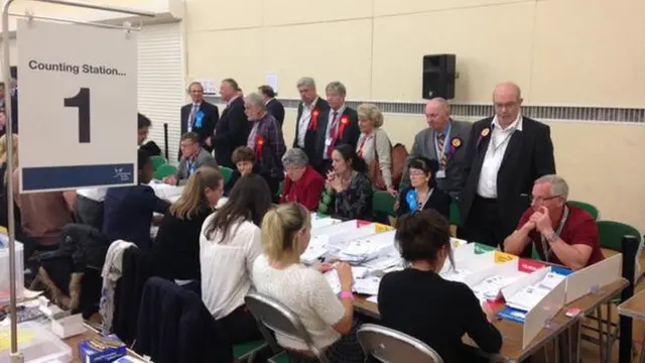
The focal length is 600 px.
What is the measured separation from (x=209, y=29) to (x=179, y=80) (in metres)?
1.11

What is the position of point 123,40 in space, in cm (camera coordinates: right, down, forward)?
(-57, -40, 172)

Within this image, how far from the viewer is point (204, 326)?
7.57ft

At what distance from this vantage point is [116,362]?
176 cm

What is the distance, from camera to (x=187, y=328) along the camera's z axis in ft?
7.45

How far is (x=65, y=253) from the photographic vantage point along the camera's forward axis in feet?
10.8

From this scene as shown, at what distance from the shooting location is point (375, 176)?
5.20m

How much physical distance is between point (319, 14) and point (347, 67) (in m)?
0.76

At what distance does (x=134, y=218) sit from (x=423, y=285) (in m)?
2.27

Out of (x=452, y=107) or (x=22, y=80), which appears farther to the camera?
(x=452, y=107)

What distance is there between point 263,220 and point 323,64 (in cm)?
481

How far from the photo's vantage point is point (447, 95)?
5.79 metres

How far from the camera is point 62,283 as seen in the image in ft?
11.0

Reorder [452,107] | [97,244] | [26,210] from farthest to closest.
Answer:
[452,107] > [26,210] > [97,244]

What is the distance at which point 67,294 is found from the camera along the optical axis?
11.2ft

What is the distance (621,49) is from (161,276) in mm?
3879

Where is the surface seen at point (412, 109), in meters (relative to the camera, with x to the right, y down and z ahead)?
(0.95, -0.76, 6.30)

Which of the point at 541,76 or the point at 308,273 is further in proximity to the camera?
the point at 541,76

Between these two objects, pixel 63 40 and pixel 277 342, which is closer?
pixel 63 40

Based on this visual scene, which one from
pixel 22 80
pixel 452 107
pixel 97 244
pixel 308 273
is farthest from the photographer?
pixel 452 107

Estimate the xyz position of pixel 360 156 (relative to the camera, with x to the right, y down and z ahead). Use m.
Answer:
(0.32, -0.21, 5.14)

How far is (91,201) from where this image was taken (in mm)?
4242

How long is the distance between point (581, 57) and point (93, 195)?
3.99 meters
